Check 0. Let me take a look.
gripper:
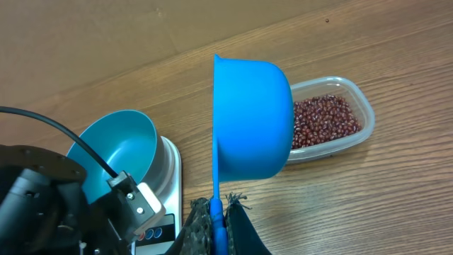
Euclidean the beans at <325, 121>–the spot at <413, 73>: 8.3 inches
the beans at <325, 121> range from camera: 13.4 inches
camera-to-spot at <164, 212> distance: 10.1 inches
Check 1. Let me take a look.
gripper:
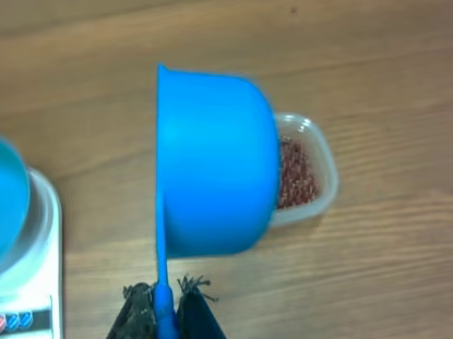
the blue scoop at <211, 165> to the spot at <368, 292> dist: 14.3 inches
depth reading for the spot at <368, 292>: 15.8 inches
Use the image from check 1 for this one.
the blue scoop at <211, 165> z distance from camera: 3.9 inches
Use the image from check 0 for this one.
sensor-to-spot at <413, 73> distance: 15.8 inches
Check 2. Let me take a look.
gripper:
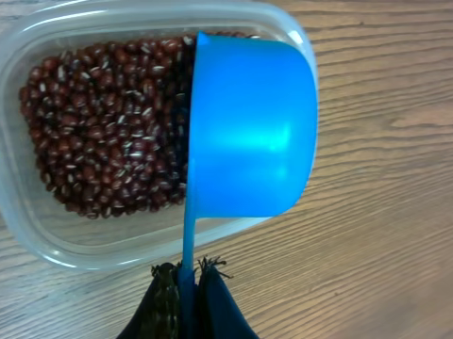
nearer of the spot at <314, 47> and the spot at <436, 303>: The spot at <314, 47>
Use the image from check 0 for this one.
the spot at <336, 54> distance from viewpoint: 18.5 inches
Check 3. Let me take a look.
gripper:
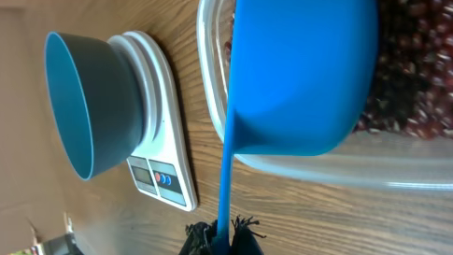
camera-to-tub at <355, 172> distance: 4.9 inches
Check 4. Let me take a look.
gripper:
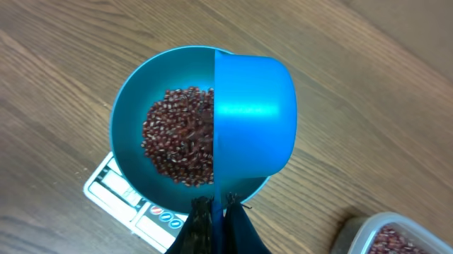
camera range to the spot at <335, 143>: 13.7 inches
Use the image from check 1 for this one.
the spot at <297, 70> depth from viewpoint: 20.6 inches
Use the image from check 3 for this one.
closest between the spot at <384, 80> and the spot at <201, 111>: The spot at <384, 80>
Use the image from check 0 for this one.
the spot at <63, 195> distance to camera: 6.7 inches
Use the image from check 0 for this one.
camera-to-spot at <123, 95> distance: 23.0 inches
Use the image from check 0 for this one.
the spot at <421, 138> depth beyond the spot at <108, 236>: 4.2 inches
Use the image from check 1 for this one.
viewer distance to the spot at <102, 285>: 15.0 inches
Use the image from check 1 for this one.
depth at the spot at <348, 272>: 16.1 inches
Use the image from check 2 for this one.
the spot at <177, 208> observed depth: 9.2 inches
